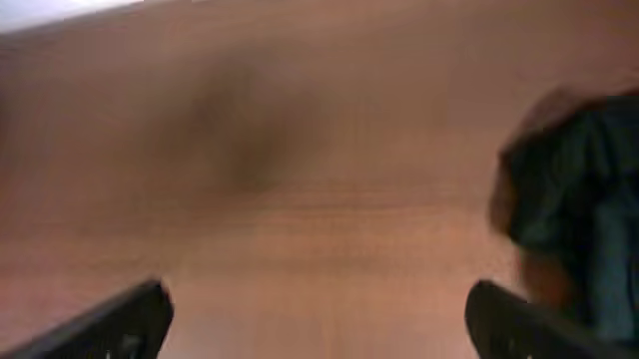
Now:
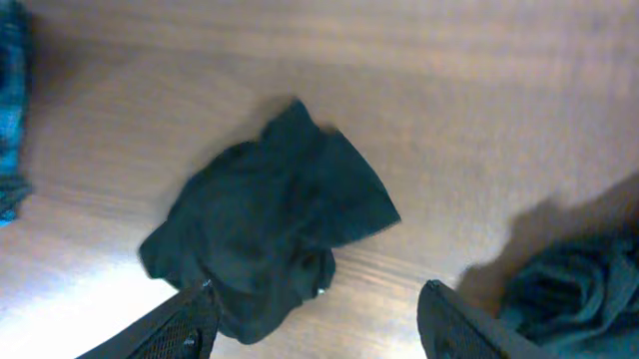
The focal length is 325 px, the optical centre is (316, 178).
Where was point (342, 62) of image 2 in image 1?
[236, 50]
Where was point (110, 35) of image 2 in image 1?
[35, 85]
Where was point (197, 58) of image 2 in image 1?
[112, 81]
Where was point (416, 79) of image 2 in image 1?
[299, 45]
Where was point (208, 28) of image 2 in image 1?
[121, 57]
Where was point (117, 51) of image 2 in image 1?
[41, 95]
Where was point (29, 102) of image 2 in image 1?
out of view
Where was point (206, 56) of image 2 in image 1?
[120, 78]
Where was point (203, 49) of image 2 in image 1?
[117, 73]
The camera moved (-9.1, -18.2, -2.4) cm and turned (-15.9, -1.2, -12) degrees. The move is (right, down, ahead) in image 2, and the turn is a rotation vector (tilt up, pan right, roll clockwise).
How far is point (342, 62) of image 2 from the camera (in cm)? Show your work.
In image 1: (236, 50)
Lens distortion: small
Without the rotation = (236, 50) rotated by (15.9, 1.2, 12) degrees = (273, -86)
Disparity in y = -86 - 62 = -148 px
Pixels from centre = -86 - 178 = -264 px
Depth = (focal length × move down - pixels from centre × move ahead) / disparity = (325 × (-18.2) - (-264) × (-2.4)) / (-148) = (-5915 - 633.6) / (-148) = -6548.6 / (-148) = 44.2 cm
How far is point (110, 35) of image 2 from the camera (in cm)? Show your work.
In image 1: (35, 85)
Lens distortion: small
Without the rotation = (35, 85) rotated by (15.9, 1.2, 12) degrees = (42, -89)
Disparity in y = -89 - 35 = -124 px
Pixels from centre = -89 - 178 = -267 px
Depth = (focal length × move down - pixels from centre × move ahead) / disparity = (325 × (-18.2) - (-267) × (-2.4)) / (-124) = (-5915 - 640.8) / (-124) = -6555.8 / (-124) = 52.9 cm
